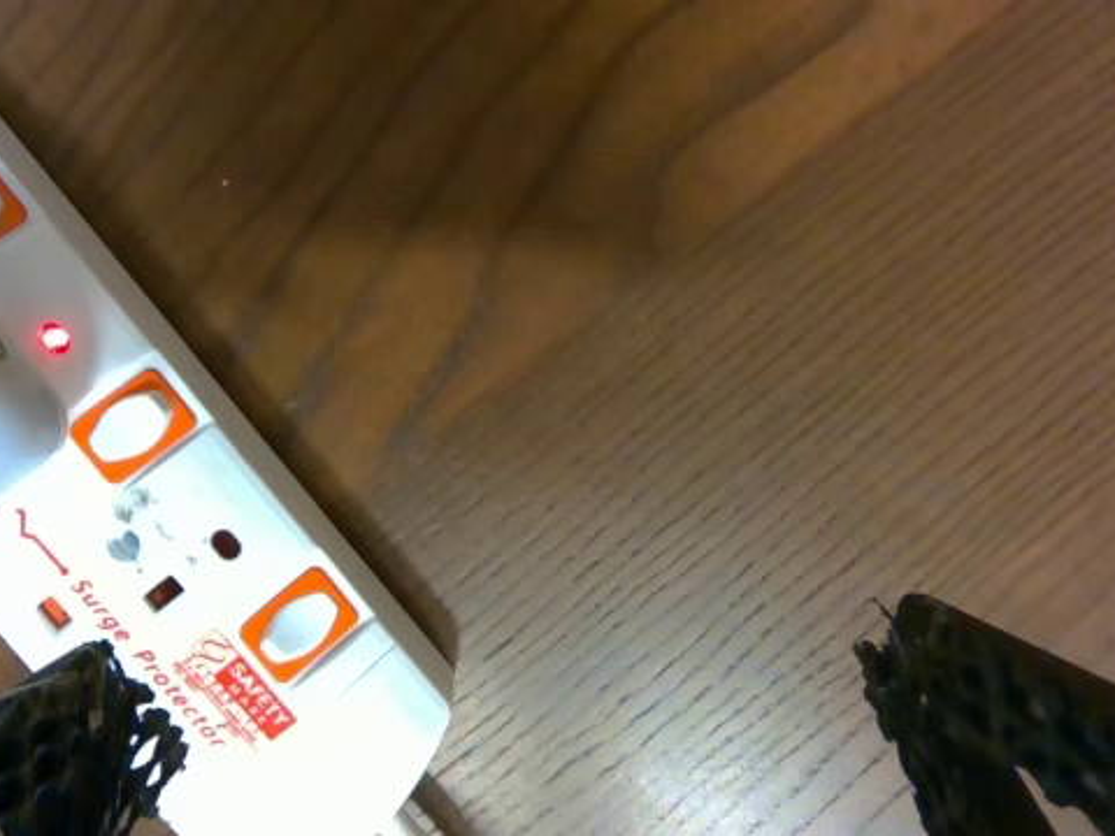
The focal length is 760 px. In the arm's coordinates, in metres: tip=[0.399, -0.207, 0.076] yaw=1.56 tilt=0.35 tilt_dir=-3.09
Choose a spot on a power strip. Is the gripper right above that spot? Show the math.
Power strip: at (161, 546)
Going straight down, the gripper lands at: (485, 533)
Gap right in the picture ≈ -0.066 m
Gap up in the picture ≈ 0.002 m
Picture right, in the arm's axes = (cos(yaw), sin(yaw)) = (cos(1.56), sin(1.56)) = (0.011, 1.000)
Picture up, in the arm's axes = (-sin(yaw), cos(yaw)) = (-1.000, 0.011)
Move = gap right × picture right + gap up × picture up = -0.066 × (0.011, 1.000) + 0.002 × (-1.000, 0.011) = (-0.003, -0.066) m
Goal = tip + move = (0.399, -0.207) + (-0.003, -0.066) = (0.396, -0.273) m
Length of the move = √((-0.003)² + (-0.066)²) = 0.066 m
Lined up (within 0.02 m)? 0.066 ≥ 0.02, so no
